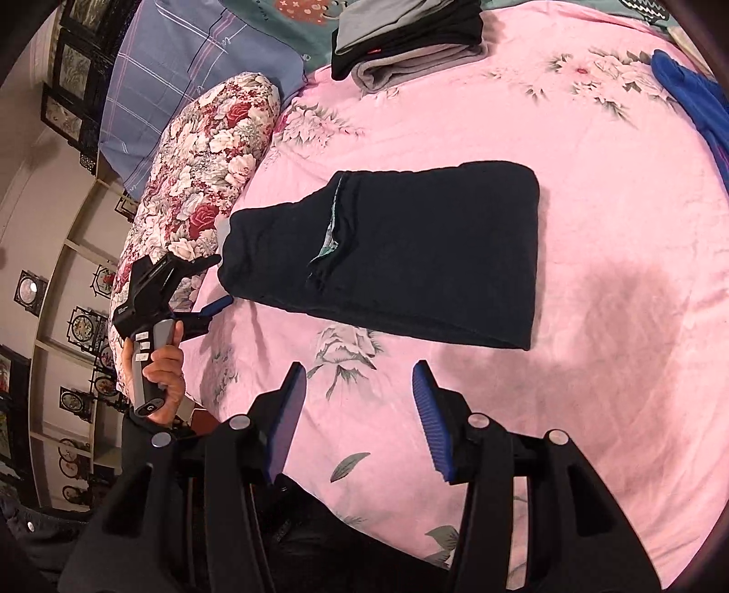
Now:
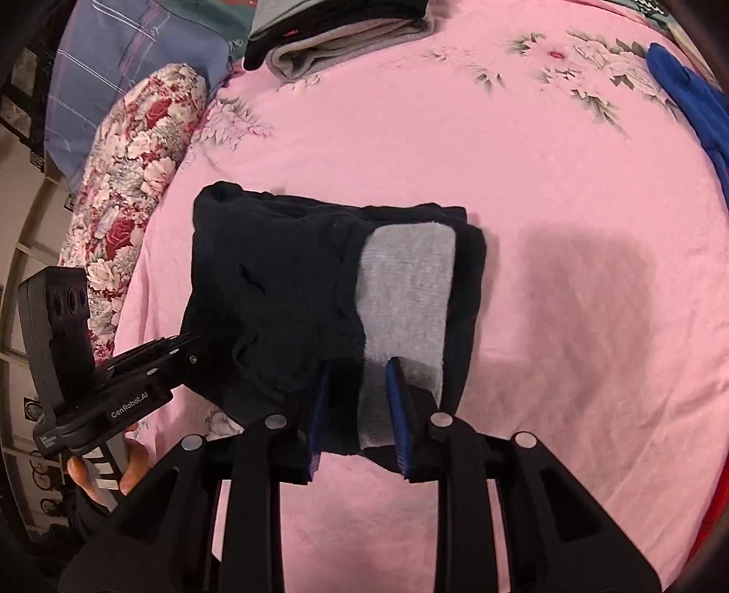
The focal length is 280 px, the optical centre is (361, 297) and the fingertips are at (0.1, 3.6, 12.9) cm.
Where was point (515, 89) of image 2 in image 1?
[554, 100]
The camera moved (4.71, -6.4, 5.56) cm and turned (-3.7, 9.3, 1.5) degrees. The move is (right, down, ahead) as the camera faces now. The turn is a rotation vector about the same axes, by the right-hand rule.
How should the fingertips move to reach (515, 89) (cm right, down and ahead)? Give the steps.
Same point in image 1: (554, 100)
Lens distortion: too large to triangulate
Depth ≈ 16.5 cm
Right of the camera ≈ 13.4 cm
Down from the camera ≈ -18.0 cm
Offset = (right, down, depth) - fingertips = (13.4, -18.0, 16.5) - (0.1, 3.6, 12.9) = (13.3, -21.6, 3.6) cm
Between the fingers? no
